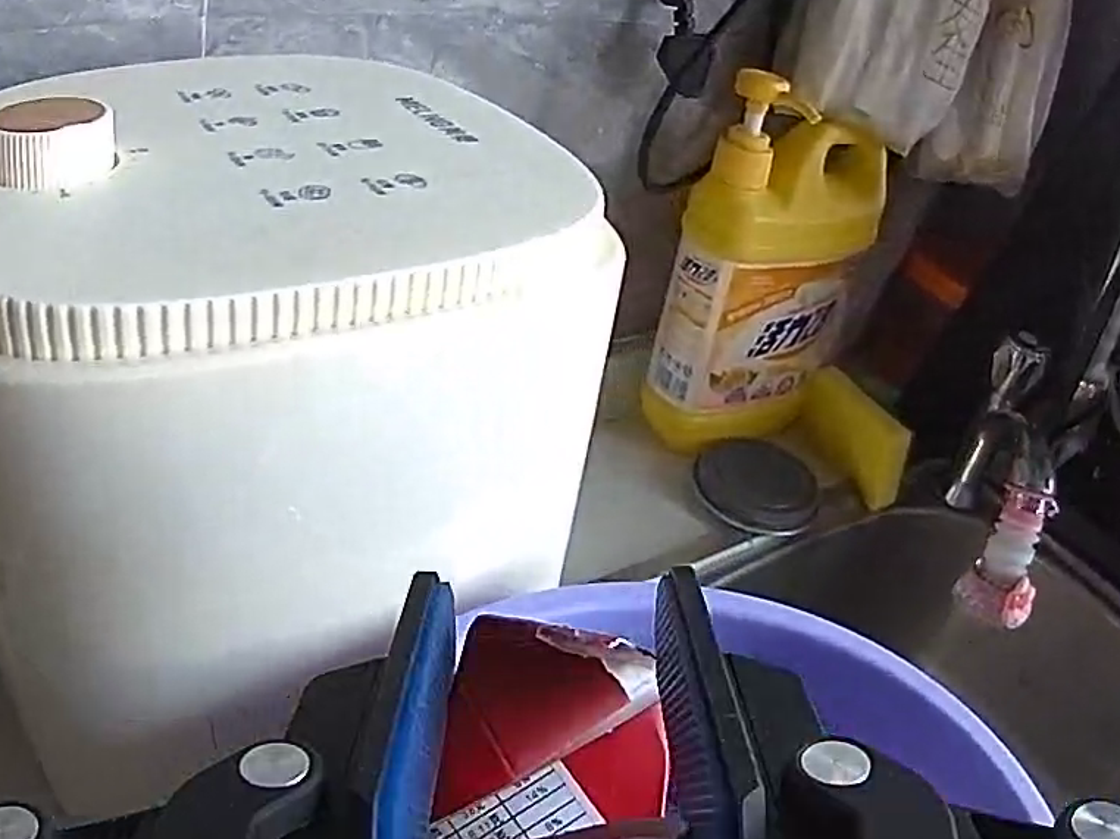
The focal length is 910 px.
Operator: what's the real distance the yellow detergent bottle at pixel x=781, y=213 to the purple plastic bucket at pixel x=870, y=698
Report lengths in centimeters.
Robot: 31.9
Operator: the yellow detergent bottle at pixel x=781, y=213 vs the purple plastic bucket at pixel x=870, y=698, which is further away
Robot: yellow detergent bottle
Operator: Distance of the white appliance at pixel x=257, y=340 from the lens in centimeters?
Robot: 17.4
